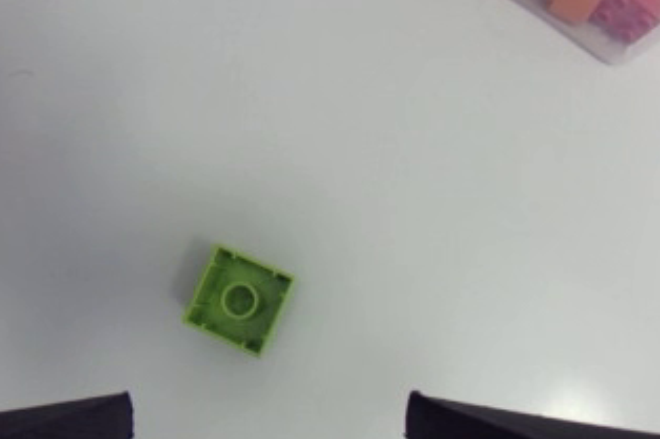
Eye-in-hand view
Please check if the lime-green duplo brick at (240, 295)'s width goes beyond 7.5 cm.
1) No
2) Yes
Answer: 1
